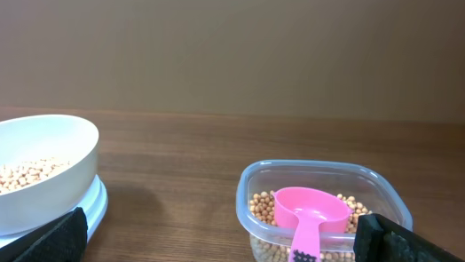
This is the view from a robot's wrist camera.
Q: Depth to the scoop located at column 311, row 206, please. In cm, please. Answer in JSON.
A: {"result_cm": 31.5}
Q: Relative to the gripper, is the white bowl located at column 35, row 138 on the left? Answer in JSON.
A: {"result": true}
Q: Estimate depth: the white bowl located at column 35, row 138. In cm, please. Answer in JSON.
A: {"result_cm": 37.2}
